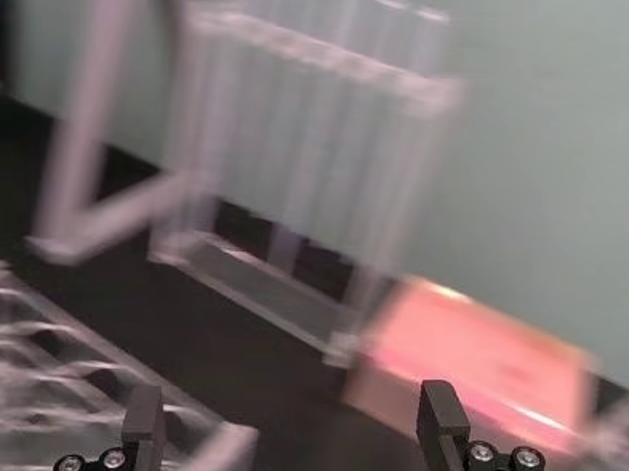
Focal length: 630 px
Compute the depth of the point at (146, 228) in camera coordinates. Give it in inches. 19.3 in
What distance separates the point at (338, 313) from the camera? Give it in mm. 455 mm
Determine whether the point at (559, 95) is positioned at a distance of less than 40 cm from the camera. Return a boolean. false
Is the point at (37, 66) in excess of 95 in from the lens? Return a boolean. false
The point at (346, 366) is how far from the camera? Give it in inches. 16.3 in
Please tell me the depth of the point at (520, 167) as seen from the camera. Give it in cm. 74.9 cm
